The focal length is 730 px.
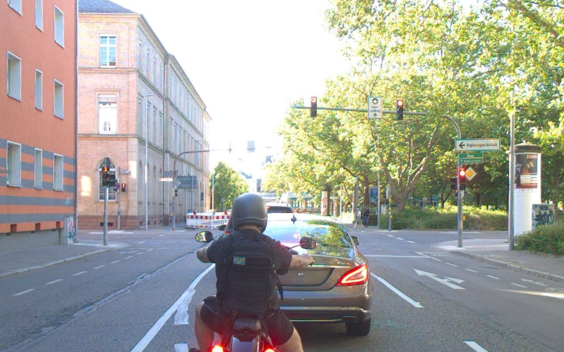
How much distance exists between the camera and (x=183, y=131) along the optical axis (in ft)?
234

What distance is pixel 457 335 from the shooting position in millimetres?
8902

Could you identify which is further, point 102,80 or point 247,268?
point 102,80

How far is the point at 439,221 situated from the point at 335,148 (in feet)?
65.5

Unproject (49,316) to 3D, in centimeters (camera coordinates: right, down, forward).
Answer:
(-341, 197, 1062)

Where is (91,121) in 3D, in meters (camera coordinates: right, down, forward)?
(-12.63, -3.41, 48.36)

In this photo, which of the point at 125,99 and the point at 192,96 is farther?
the point at 192,96

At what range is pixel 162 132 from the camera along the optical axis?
197ft

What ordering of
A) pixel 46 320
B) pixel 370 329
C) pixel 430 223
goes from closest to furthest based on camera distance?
pixel 370 329
pixel 46 320
pixel 430 223

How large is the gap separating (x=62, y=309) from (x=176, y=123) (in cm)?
5498

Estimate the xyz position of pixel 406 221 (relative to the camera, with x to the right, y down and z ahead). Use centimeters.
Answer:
(935, 327, 5446)

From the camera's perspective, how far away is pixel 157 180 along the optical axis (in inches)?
2260

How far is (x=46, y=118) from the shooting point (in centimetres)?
2729

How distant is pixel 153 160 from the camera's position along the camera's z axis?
5518cm

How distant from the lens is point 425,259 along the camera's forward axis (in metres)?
23.0

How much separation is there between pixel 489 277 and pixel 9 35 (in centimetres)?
1643

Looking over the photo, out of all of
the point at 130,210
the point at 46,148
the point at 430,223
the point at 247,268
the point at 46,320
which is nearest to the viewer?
the point at 247,268

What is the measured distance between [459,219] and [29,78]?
109 ft

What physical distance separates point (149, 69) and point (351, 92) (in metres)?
14.9

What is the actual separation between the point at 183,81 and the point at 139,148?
75.2ft

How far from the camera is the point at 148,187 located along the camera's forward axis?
2114 inches

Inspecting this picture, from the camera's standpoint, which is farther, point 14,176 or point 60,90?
point 60,90

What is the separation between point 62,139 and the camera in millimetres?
29304
